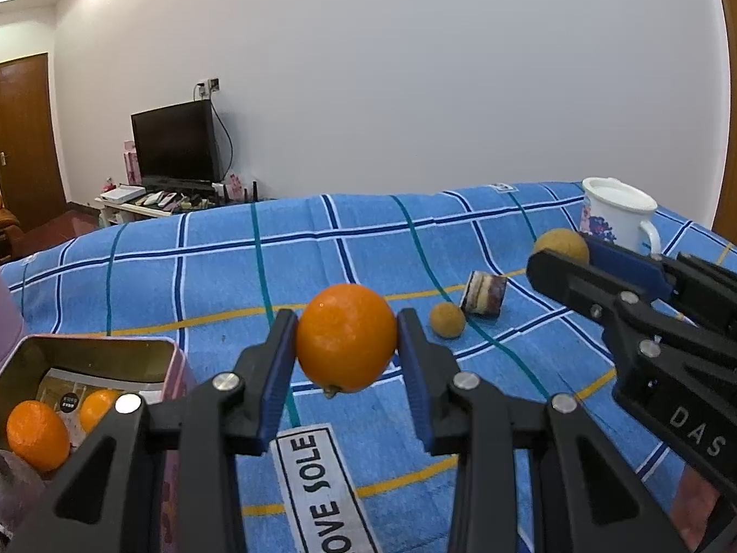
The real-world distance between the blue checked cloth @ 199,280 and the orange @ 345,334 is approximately 0.211 metres.
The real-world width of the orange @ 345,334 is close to 0.034 metres.
